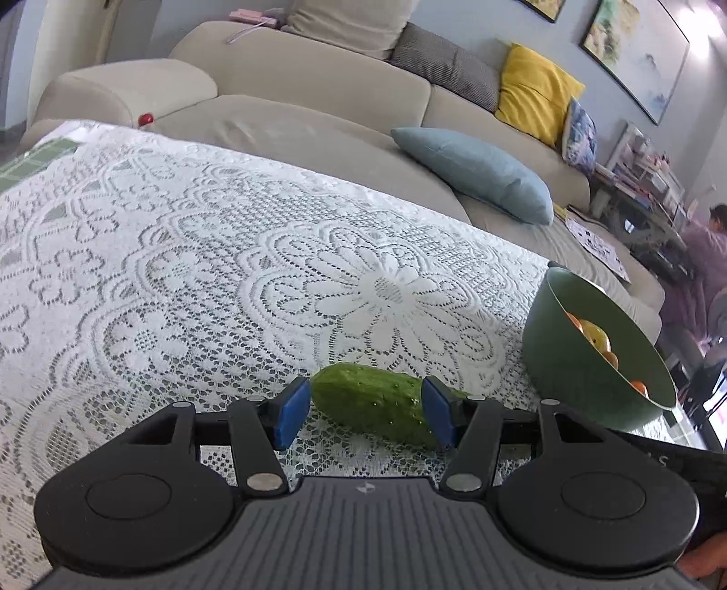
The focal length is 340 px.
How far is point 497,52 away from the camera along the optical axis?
3.667 ft

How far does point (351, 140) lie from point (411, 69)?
0.665m

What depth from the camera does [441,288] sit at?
36.1 cm

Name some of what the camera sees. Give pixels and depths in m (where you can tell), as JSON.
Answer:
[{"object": "dark green cucumber", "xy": [377, 405], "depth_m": 0.158}, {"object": "yellow cushion", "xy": [536, 90], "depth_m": 1.126}, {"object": "white lace tablecloth", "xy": [226, 271]}, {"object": "beige sofa", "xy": [318, 90], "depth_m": 1.015}, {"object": "person", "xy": [709, 237]}, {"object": "blue cushion", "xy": [477, 172], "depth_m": 0.738}]

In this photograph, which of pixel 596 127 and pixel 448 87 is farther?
pixel 596 127

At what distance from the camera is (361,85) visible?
103.9 centimetres

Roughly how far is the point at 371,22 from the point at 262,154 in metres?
0.944

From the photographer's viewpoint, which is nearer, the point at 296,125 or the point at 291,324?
the point at 291,324

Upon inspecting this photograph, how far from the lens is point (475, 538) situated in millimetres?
45

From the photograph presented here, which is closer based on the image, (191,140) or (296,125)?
(191,140)

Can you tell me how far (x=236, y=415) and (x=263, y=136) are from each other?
61.2cm

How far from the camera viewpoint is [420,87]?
1.092 metres

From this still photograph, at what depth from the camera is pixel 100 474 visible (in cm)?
4.9

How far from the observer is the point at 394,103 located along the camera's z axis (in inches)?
42.76

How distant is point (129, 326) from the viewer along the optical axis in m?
0.175

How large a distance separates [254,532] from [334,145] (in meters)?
0.711

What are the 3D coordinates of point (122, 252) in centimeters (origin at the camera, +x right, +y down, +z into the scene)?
(-19.3, -4.1, 21.9)

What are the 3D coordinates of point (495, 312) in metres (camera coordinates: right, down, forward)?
(0.148, 0.011, 0.366)
